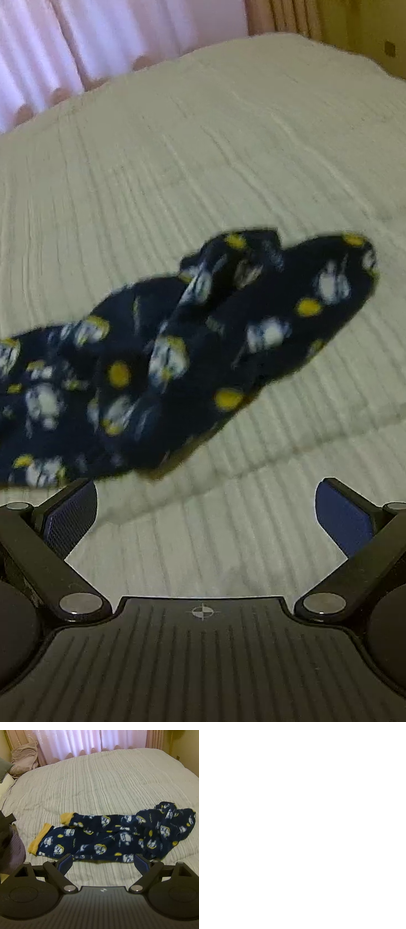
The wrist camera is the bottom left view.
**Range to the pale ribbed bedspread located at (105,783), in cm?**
approximately 72.4cm

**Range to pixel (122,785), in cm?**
approximately 69.6cm

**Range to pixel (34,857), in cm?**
approximately 49.4cm

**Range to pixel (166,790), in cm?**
approximately 62.7cm

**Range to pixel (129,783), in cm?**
approximately 69.9cm

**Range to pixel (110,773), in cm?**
approximately 79.0cm

